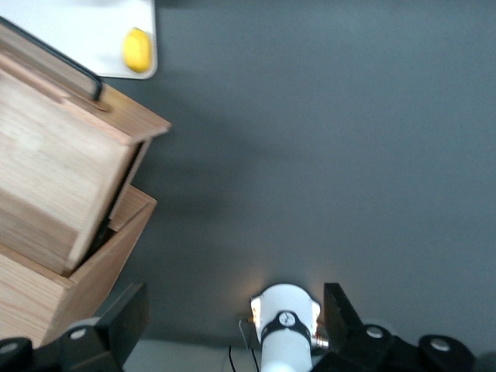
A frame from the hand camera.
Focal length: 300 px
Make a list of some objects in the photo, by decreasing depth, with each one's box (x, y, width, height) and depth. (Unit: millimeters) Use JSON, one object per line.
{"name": "white tray", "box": [0, 0, 157, 79], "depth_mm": 608}
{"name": "yellow lemon", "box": [123, 28, 29, 45], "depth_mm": 589}
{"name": "wooden drawer box", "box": [0, 187, 156, 160], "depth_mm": 429}
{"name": "wooden drawer box", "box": [0, 19, 170, 258], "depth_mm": 421}

